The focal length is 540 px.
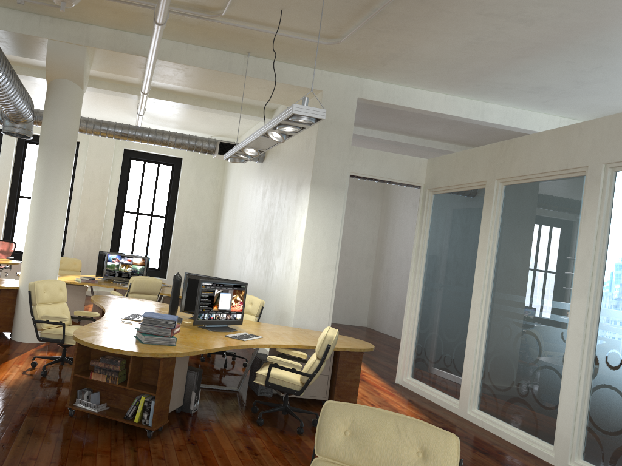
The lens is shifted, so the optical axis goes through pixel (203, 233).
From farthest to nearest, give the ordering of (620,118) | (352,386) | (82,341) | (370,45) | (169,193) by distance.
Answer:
(169,193)
(370,45)
(352,386)
(620,118)
(82,341)

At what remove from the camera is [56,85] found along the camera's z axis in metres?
7.54

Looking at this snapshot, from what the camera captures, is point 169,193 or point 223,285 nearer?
point 223,285

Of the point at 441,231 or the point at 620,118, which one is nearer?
the point at 620,118

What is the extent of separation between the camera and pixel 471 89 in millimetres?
7836

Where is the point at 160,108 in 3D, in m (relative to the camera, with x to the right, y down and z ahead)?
(-0.91, -2.65, 11.48)

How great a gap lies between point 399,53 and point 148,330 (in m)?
4.84

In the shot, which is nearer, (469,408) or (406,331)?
(469,408)

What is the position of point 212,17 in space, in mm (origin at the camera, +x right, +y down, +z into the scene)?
(106, -2582, 6442)

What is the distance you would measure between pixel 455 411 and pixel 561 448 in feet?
5.24

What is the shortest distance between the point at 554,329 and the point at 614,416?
0.99 metres

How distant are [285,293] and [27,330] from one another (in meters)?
3.81

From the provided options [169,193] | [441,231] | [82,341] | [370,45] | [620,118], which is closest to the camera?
[82,341]

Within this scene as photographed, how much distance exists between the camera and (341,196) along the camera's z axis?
7.91m

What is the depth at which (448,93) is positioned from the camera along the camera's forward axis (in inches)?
320

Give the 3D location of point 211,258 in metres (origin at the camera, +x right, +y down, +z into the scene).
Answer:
(0.21, 0.68, 14.62)

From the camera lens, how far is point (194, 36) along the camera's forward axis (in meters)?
7.24

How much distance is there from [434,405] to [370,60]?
4644mm

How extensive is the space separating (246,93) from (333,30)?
221 centimetres

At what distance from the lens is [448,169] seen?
7.58 metres

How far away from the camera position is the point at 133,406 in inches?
179

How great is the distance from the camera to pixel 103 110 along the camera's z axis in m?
12.4

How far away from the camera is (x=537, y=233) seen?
5.93m
